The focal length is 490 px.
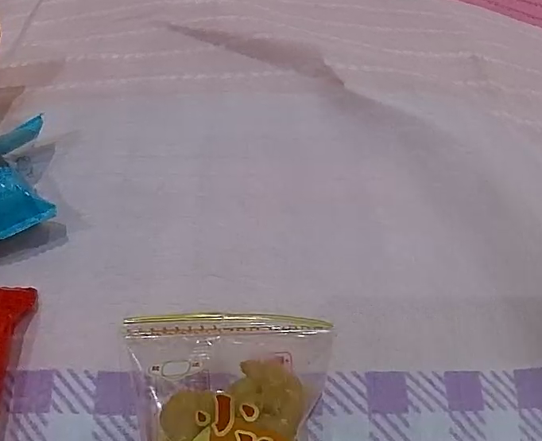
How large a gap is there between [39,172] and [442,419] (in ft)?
0.515

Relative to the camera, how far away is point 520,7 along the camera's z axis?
0.954 feet

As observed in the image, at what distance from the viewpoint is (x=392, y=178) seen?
174mm

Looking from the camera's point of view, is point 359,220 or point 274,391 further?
point 359,220

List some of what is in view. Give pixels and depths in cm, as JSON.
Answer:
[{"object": "bedspread", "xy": [390, 195], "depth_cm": 16.9}]

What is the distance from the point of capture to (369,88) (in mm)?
203

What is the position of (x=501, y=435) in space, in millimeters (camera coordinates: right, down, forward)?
(70, 59, 123)

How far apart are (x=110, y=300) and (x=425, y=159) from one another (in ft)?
0.407

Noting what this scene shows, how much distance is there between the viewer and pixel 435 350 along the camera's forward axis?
137mm

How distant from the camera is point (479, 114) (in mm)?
204

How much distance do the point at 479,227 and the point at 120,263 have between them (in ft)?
0.403

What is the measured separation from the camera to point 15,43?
0.717 feet

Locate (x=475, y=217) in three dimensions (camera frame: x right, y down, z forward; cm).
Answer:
(7.4, -0.4, 16.8)

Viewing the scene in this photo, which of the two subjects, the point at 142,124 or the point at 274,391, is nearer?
the point at 274,391

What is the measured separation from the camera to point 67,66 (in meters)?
0.203

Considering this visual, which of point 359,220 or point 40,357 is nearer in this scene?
point 40,357

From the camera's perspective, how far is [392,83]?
20.7 cm

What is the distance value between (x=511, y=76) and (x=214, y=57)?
5.90 inches
